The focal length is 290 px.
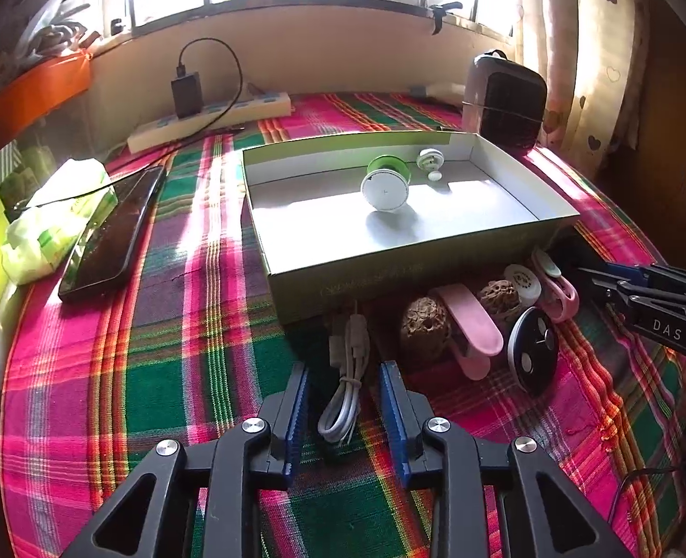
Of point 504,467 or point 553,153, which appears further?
point 553,153

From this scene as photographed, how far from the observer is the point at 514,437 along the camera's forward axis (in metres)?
0.105

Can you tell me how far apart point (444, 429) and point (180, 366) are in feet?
0.406

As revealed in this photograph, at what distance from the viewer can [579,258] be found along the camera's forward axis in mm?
165

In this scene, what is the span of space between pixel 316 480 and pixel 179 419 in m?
0.068

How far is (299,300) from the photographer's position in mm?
131

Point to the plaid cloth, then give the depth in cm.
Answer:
(110, 376), 11.6 cm

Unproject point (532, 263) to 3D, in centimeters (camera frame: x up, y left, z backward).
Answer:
(1.2, -12.3, -16.1)

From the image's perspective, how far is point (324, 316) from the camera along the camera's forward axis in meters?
0.148

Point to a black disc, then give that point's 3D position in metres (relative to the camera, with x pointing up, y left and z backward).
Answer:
[533,352], at (-0.035, -0.093, -0.116)

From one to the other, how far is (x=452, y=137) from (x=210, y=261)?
0.257 m

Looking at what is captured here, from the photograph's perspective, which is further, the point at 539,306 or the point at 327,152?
the point at 327,152

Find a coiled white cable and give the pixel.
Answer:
(344, 390)

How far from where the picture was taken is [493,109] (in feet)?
0.906

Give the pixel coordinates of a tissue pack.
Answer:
[53, 216]

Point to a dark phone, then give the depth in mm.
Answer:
[110,238], 175 mm

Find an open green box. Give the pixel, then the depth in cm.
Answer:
(410, 262), 14.0 cm

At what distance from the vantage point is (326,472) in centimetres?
9.9

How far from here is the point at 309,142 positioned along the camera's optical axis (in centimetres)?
22.2

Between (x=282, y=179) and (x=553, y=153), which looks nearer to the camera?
(x=282, y=179)

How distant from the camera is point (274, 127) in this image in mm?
344

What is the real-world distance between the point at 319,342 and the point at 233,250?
0.088m

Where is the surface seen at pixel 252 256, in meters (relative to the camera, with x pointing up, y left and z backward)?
(0.014, 0.057, -0.177)
